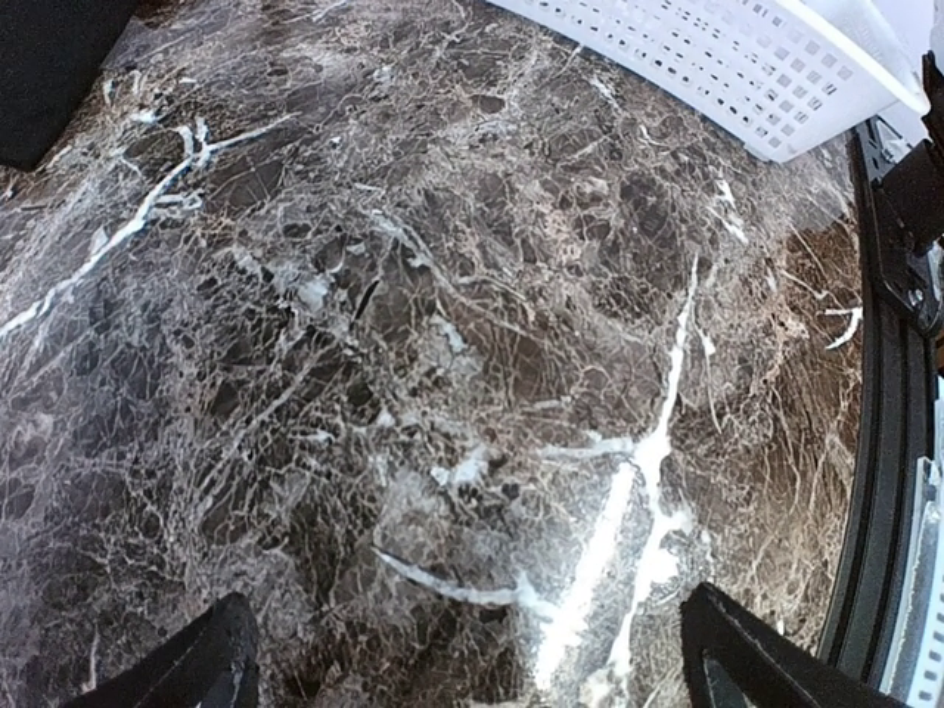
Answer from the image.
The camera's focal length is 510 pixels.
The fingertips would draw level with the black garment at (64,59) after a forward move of 0.16 m.
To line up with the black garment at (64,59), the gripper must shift left.
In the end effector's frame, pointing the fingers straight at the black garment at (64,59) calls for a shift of 0.21 m left and 0.16 m up.
